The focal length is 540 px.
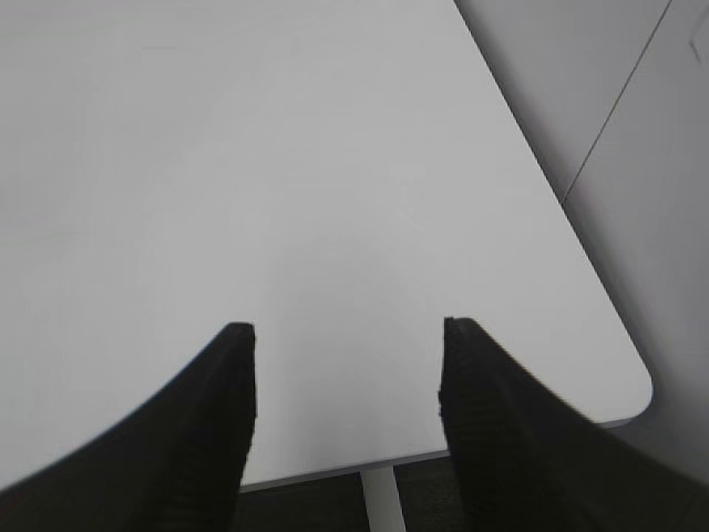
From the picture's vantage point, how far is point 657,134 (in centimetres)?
33.9

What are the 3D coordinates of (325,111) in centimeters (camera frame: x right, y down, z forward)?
(-2.8, -12.0, 48.3)

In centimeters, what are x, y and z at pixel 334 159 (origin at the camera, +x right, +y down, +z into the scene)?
(-1.9, -7.3, 45.3)

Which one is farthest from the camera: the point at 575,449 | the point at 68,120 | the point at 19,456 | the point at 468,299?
the point at 68,120

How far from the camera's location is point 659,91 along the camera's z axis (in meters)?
0.332

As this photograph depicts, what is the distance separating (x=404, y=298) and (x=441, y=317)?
29mm

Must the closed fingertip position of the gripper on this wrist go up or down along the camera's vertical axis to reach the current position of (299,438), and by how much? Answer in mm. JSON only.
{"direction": "down", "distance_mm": 91}

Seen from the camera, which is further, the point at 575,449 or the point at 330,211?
the point at 330,211

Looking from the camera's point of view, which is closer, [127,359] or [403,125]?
[127,359]

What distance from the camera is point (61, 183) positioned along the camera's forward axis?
420 millimetres

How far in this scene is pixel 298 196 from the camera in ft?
1.409

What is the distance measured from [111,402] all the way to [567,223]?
34.8 cm

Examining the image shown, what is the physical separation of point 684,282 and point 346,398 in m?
0.219

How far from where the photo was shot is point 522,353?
0.368 metres

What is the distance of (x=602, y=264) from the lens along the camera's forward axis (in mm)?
412

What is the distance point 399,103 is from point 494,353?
16.58 inches

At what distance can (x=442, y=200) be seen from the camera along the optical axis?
0.436 metres

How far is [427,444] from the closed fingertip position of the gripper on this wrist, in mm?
235

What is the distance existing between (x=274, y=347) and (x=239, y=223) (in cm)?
10.5

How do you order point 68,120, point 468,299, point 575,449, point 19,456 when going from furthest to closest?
point 68,120
point 468,299
point 19,456
point 575,449

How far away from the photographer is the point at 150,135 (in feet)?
1.487

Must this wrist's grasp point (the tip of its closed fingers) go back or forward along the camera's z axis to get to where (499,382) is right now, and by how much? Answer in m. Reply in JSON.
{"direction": "back", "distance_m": 0.032}

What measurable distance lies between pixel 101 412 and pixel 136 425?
0.289 m

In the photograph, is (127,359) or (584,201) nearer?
(127,359)

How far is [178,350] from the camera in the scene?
355 millimetres

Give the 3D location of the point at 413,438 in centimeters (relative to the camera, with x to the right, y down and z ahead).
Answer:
(3.5, 11.7, 33.3)

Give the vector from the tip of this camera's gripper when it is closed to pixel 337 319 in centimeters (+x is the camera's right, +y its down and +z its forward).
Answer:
(-1.2, 2.5, 25.2)
